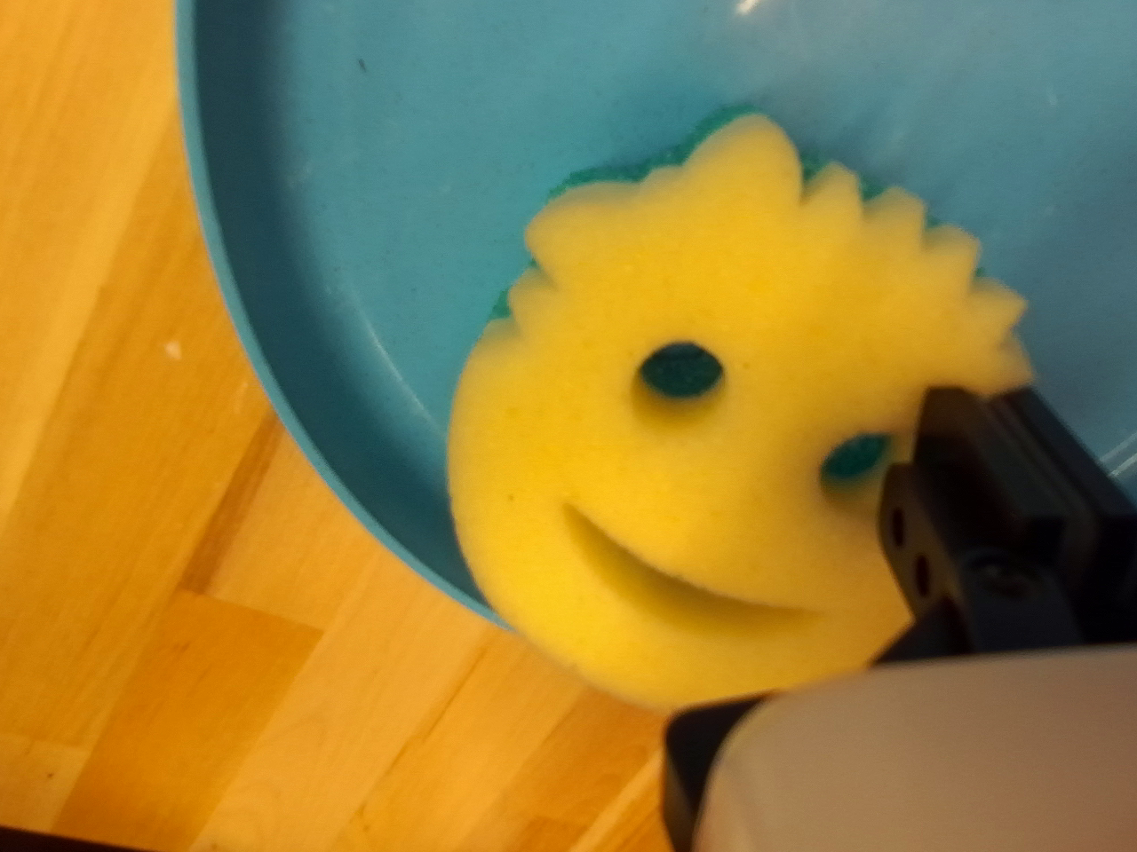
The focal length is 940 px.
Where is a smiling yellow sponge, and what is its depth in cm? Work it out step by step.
Position in the image: (748, 303)
Opposite edges: (595, 685), (842, 166)
Span in the image = sqrt((842 - 595)^2 + (685 - 166)^2) = 575 px
True span: about 9.6 cm
Distance = focal length * true span / span in the image = 940 * 9.6 / 575 = 15.7 cm
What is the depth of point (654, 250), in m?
0.141
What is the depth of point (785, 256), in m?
0.141
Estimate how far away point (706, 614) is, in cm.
17.0
